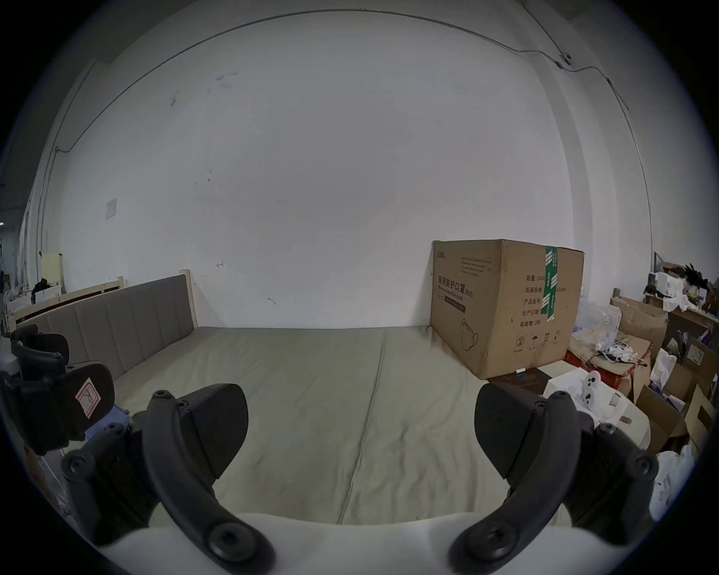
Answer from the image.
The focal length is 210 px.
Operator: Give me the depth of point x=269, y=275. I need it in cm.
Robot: about 113.6 cm
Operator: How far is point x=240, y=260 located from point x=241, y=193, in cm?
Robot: about 39.2 cm
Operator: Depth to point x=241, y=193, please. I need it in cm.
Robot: about 103.8 cm
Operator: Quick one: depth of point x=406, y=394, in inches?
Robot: about 23.8 in
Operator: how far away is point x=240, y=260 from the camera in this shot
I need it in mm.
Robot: about 1109 mm
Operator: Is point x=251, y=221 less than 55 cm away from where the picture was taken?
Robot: no
